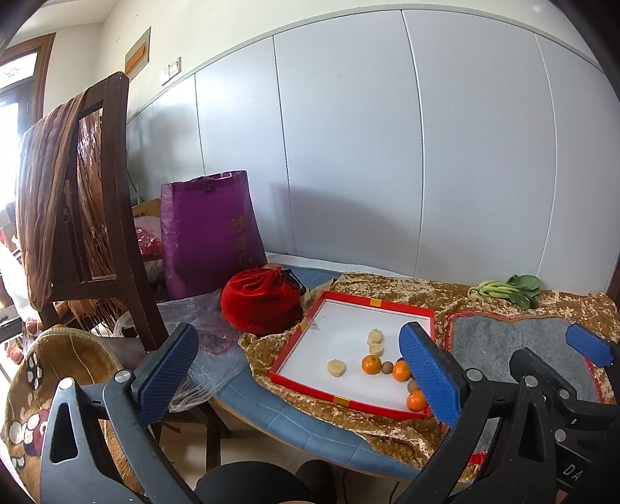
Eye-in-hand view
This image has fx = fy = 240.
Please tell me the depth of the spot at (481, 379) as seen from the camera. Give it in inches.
2.3 inches
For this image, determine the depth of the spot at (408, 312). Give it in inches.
19.0 inches
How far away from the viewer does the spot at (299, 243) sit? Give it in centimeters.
77.7 centimeters
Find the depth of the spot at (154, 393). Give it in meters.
0.065 meters
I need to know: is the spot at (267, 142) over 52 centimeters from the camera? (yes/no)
yes
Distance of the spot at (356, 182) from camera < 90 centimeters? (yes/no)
yes
